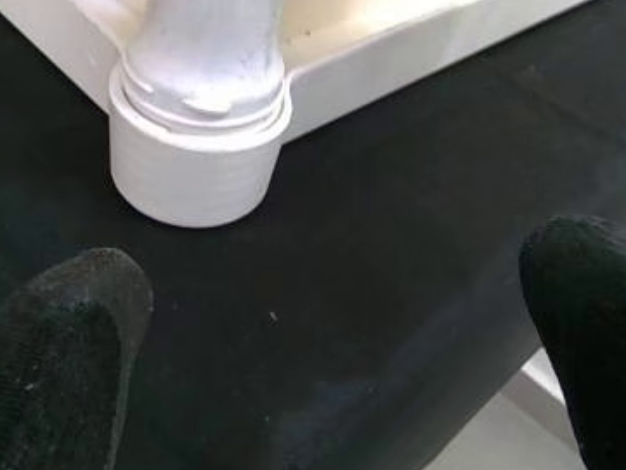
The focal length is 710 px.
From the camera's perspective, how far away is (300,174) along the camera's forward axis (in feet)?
0.871

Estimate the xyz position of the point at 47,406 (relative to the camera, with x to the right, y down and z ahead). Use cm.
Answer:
(-2.5, 1.6, 6.7)

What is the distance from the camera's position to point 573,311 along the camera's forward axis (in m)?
0.089

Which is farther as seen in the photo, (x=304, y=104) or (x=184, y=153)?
(x=304, y=104)

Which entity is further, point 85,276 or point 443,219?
point 443,219

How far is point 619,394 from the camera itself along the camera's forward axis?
0.078 meters

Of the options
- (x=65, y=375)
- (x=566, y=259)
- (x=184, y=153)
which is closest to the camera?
(x=65, y=375)

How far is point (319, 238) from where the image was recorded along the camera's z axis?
24.5 cm

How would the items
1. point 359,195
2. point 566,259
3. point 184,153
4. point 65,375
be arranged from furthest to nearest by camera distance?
point 359,195
point 184,153
point 566,259
point 65,375

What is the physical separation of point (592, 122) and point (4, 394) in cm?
33.2

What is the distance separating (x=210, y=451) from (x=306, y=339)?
0.151 ft

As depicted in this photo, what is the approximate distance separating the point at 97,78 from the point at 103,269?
0.576 feet

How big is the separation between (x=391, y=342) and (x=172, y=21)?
12.0 centimetres

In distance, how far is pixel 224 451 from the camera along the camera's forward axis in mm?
192

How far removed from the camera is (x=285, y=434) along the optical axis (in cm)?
20.2

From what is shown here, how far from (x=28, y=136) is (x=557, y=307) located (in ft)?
0.654

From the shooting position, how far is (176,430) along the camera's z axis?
19.0 cm

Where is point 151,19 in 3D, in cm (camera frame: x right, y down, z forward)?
(-4.6, -6.1, 19.6)

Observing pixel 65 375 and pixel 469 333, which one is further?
pixel 469 333

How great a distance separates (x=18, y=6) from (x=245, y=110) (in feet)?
0.409

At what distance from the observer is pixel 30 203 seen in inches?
8.68

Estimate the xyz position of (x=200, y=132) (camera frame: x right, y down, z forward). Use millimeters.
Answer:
(-32, -29, 202)

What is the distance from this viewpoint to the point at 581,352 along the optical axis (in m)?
0.086
